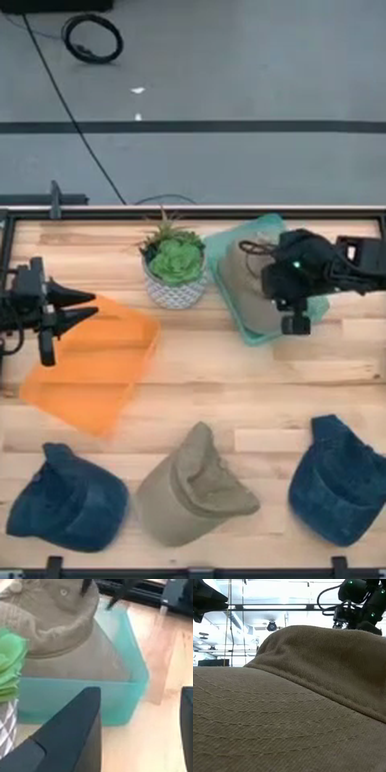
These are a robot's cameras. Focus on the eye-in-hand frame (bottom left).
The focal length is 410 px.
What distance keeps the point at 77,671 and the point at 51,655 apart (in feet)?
0.114

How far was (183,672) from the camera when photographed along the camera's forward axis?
0.582 metres

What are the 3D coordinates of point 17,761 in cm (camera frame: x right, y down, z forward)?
(-1.3, 1.4, 6.9)

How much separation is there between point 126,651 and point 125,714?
94 millimetres

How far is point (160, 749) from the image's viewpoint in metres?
0.455

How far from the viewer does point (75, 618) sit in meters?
0.449

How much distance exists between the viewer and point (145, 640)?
0.638 meters

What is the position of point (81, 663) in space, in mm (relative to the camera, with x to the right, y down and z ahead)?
(-16, -14, 443)

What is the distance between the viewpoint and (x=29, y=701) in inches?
16.59

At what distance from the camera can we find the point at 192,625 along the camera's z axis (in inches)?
27.71

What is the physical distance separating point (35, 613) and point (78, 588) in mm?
54

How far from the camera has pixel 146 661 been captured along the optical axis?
593 millimetres

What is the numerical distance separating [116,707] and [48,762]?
0.377 m

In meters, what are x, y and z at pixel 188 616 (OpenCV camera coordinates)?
(0.167, -0.107, 0.727)

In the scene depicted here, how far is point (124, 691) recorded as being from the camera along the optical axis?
0.431 m

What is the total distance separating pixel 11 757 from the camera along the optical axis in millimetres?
70
